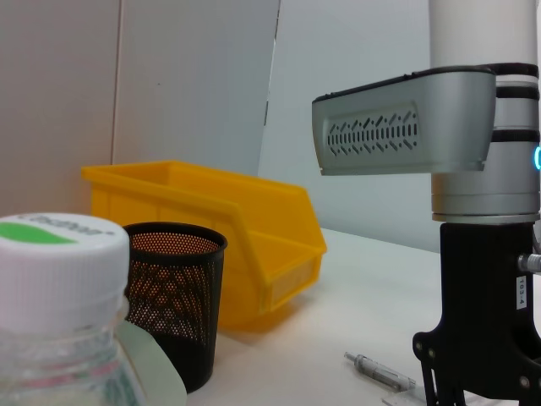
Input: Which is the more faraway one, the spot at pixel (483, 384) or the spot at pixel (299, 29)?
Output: the spot at pixel (299, 29)
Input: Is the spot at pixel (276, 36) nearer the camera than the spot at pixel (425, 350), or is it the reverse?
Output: the spot at pixel (425, 350)
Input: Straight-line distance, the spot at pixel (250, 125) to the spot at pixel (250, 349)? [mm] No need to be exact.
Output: around 523 millimetres
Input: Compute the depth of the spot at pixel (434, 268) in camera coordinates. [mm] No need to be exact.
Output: around 731 millimetres
